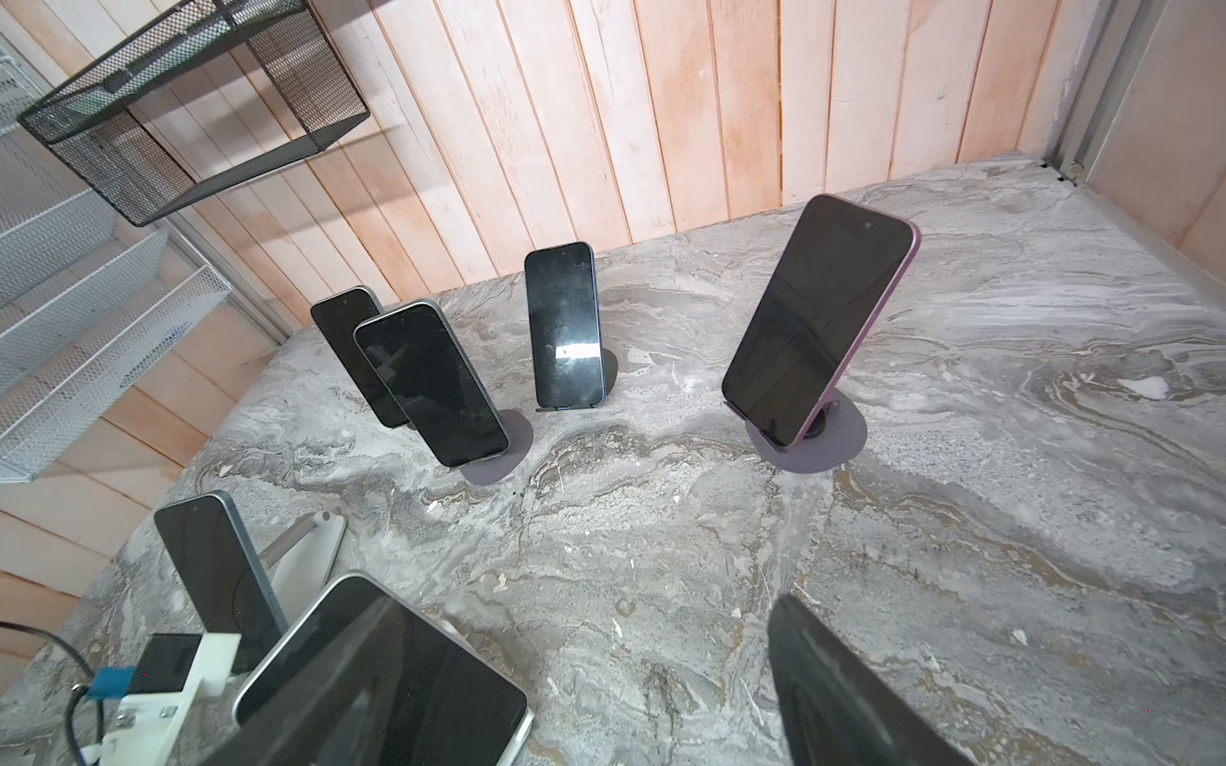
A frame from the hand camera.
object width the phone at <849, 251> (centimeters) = 6.9
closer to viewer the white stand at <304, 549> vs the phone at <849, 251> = phone
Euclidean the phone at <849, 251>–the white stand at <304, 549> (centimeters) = 52.8
